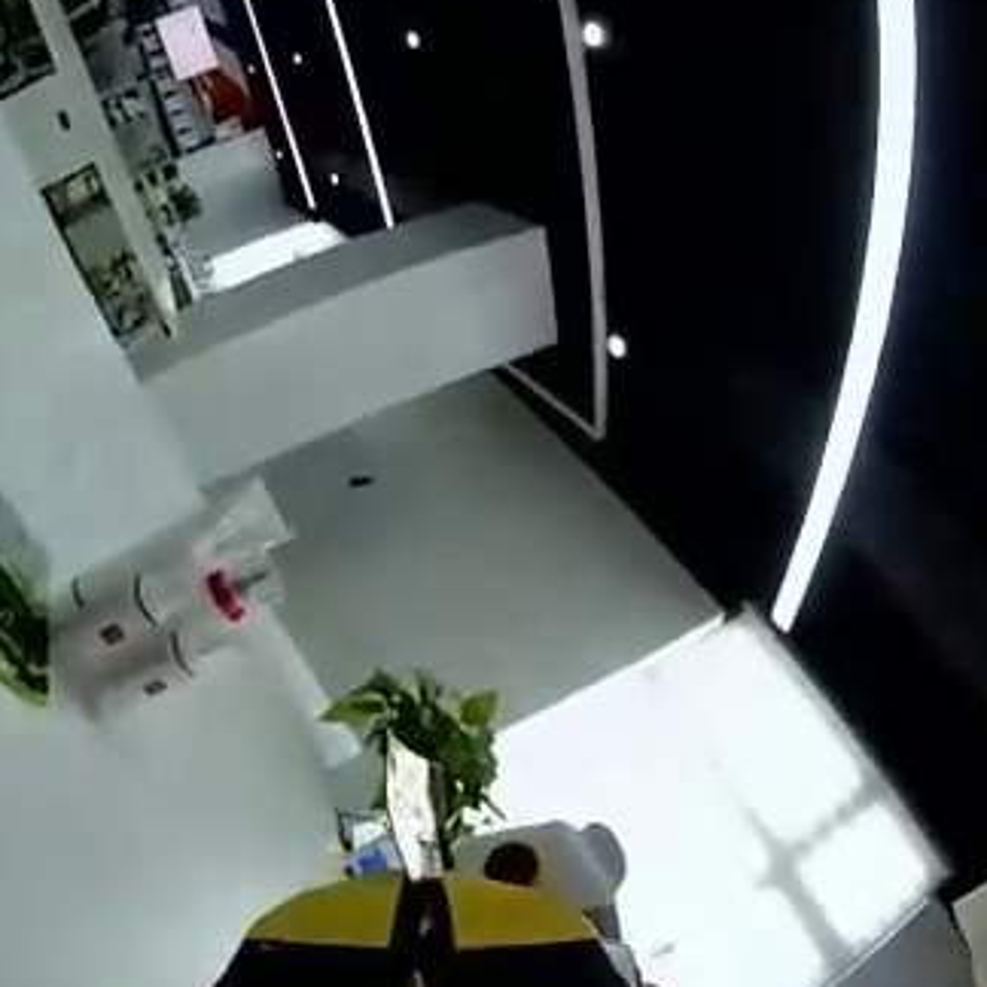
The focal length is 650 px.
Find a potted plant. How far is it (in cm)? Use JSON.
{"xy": [443, 723], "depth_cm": 124.1}
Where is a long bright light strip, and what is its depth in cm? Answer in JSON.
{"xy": [884, 287], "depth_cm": 125.7}
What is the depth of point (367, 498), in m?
3.615
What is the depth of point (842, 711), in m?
2.417
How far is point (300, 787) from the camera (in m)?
0.958
